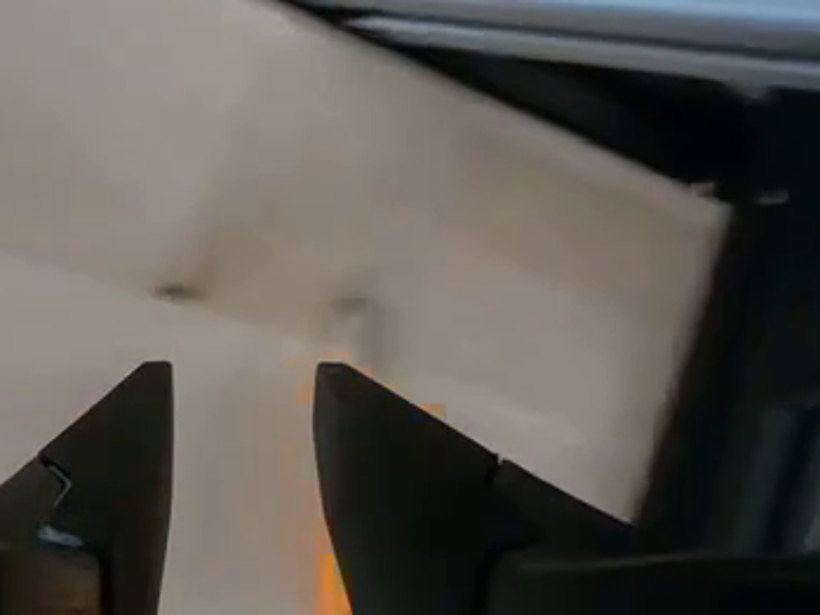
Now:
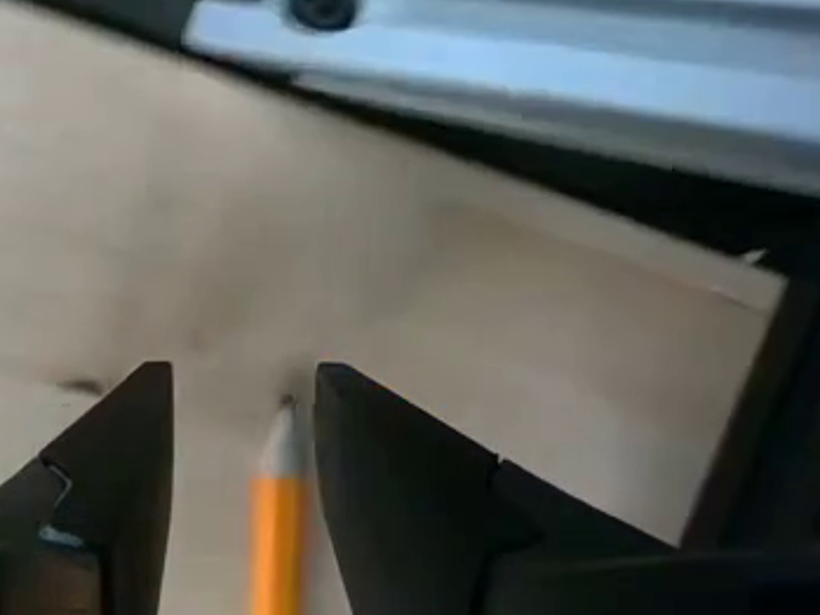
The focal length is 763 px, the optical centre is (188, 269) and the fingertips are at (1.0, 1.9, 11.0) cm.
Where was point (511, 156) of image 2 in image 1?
[518, 94]
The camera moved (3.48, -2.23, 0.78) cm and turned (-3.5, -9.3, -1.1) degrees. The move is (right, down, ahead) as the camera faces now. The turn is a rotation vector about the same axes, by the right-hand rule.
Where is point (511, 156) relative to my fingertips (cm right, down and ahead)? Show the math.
Same point in image 1: (518, 94)
Lens distortion: small
With the camera's turn undone = (518, 94) rotated by (3.5, 9.3, 1.1) degrees = (689, 34)
Disparity in x = 689 - 511 = 178 px
Pixels from centre = 689 - 188 = 501 px
Depth = (focal length * move right - pixels from centre * move ahead) / disparity = (763 * 3.48 - 501 * 0.78) / 178 = (2655.24 - 390.78) / 178 = 2264.46 / 178 = 12.7 cm
Right of the camera = (x - centre x) * depth / focal length = (511 - 188) * 12.7 / 763 = 5.4 cm
Down from the camera = (y - centre y) * depth / focal length = (156 - 269) * 12.7 / 763 = -1.9 cm
From the fingertips = (right, down, depth) - fingertips = (5.4, -1.9, 12.7) - (1.0, 1.9, 11.0) = (4.4, -3.8, 1.7) cm
Between the fingers? no
